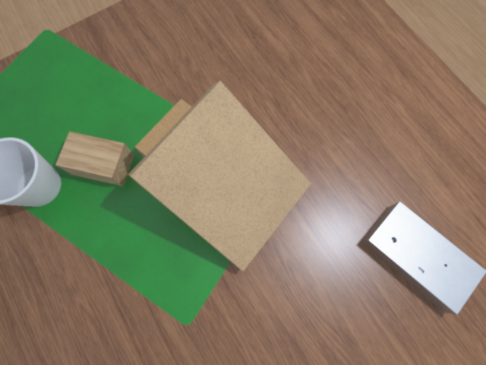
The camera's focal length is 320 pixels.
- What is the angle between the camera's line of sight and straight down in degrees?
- 16 degrees
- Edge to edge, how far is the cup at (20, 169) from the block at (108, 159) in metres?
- 0.009 m
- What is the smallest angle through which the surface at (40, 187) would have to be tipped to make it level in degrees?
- 81 degrees
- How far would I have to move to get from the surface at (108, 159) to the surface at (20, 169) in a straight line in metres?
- 0.140 m
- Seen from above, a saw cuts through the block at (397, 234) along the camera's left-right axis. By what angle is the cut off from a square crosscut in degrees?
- 46 degrees
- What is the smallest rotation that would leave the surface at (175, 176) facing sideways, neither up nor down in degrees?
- 57 degrees
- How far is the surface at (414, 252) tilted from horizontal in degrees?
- 0 degrees
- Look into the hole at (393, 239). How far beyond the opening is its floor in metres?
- 0.010 m
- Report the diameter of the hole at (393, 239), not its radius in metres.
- 0.009 m
